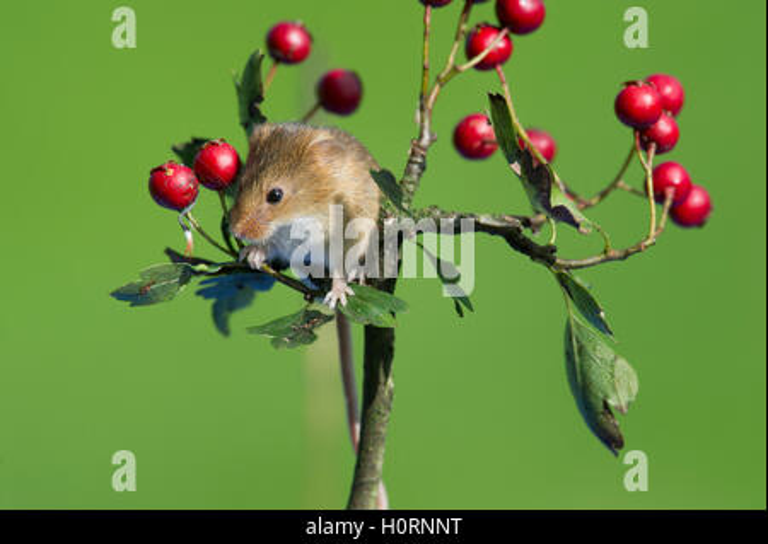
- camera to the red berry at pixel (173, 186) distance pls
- 26.8 cm.
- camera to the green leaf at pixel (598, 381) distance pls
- 26.8 cm.
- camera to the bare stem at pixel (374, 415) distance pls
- 29.1 cm.
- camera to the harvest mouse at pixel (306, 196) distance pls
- 33.2 cm.
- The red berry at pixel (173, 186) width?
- 1.0 cm.
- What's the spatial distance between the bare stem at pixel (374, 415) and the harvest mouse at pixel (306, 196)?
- 6.6 cm.
